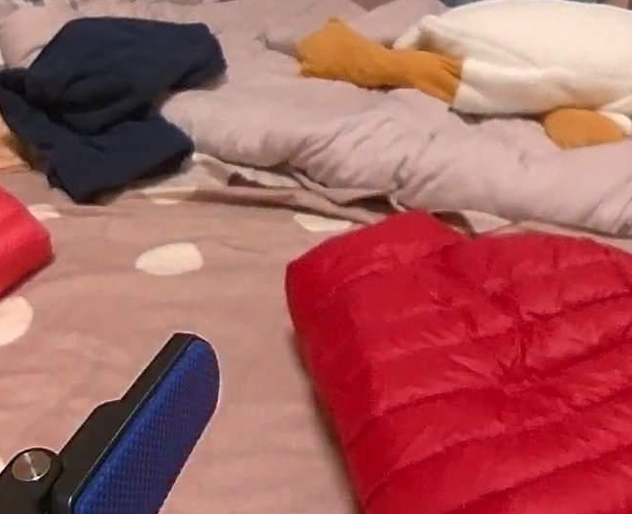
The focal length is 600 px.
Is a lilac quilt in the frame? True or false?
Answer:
true
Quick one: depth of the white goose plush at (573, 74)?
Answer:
I'd say 28.2 inches.
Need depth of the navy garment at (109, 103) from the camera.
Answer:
28.2 inches, roughly.
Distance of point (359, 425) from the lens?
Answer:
The depth is 11.7 inches.
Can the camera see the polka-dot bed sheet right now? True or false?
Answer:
true
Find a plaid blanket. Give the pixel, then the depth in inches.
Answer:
I don't see the plaid blanket anywhere in the frame.
